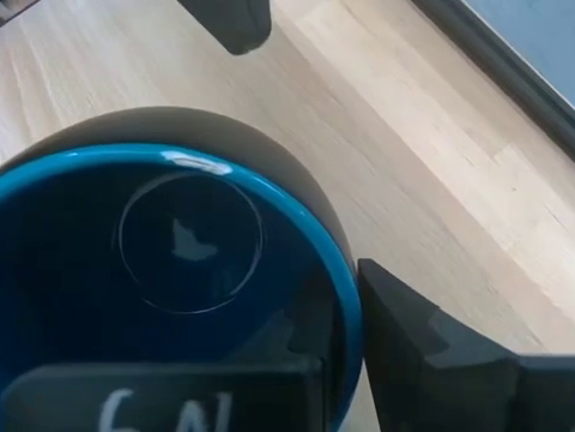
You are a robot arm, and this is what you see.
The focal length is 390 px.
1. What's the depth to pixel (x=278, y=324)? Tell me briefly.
Roughly 6.9 cm.
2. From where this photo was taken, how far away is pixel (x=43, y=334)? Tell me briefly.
Maybe 12.1 cm.
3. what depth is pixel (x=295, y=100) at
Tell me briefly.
20.4 cm from the camera.
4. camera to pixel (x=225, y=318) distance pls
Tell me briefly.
Depth: 15.6 cm.
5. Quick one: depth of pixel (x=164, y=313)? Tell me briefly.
It's about 15.5 cm away.
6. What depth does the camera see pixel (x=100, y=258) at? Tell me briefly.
Somewhere near 14.4 cm.
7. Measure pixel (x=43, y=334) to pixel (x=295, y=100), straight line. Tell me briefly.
My estimate is 14.9 cm.
